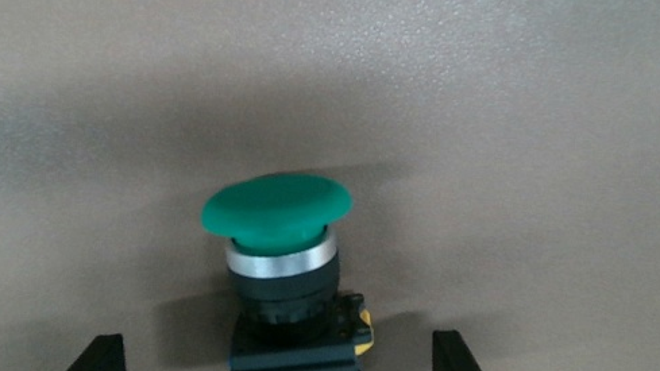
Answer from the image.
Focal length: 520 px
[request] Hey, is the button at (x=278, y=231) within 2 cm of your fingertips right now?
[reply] no
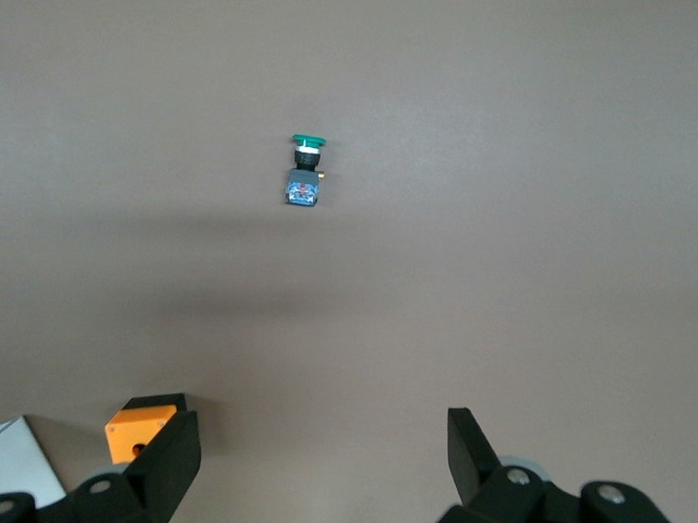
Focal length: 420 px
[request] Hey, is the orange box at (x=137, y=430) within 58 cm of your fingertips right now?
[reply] yes
